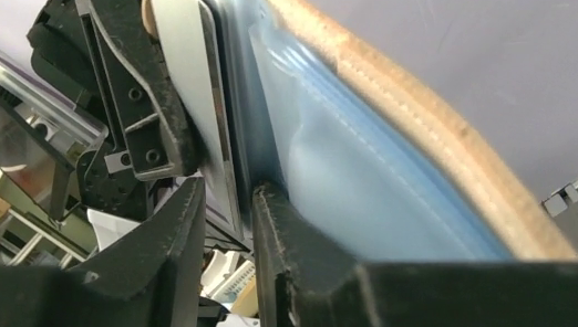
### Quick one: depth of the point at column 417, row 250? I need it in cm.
roughly 9.3 cm

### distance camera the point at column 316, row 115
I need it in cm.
roughly 9.9 cm

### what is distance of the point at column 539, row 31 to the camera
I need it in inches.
roughly 22.9 in

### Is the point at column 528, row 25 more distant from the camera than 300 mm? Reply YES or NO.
YES

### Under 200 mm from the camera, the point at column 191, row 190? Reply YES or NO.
YES

